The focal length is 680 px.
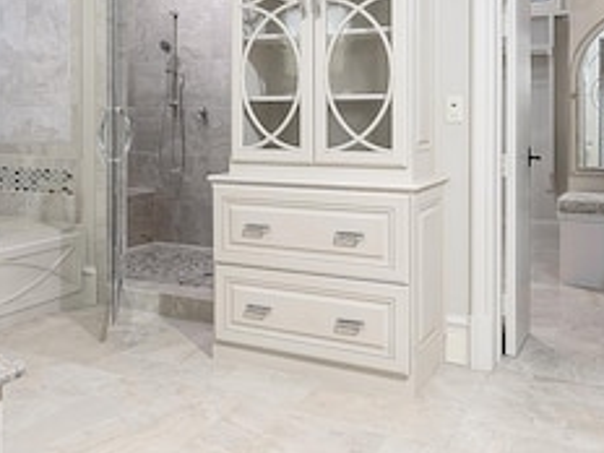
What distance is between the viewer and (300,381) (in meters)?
2.86

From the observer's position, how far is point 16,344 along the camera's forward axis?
3301mm

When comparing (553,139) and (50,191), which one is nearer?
(50,191)

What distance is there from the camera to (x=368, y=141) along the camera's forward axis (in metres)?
2.70

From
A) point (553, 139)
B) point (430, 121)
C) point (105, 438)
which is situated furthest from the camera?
point (553, 139)

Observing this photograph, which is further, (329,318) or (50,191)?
(50,191)

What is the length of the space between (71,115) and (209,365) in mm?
1707

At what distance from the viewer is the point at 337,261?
2718 mm

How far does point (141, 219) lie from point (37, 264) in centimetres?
139

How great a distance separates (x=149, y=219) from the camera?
5.10 meters

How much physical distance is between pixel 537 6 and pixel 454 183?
3613 millimetres

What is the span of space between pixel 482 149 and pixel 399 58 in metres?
0.54

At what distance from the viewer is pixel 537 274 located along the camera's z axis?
15.4 ft

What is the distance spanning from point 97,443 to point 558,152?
481cm

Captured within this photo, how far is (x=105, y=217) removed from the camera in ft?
12.4

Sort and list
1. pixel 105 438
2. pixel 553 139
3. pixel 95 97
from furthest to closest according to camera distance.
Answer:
pixel 553 139 > pixel 95 97 > pixel 105 438

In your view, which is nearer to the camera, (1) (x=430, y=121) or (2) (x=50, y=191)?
(1) (x=430, y=121)

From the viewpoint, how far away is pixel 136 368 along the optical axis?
3001 millimetres

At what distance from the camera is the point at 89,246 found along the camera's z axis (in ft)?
12.6

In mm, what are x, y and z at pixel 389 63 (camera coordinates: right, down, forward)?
(348, -658, 2635)

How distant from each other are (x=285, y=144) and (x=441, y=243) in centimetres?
78

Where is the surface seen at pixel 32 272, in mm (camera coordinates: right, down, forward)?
(-1375, 202, 3579)

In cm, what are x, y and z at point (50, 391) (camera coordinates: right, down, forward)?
(-96, 61, 276)
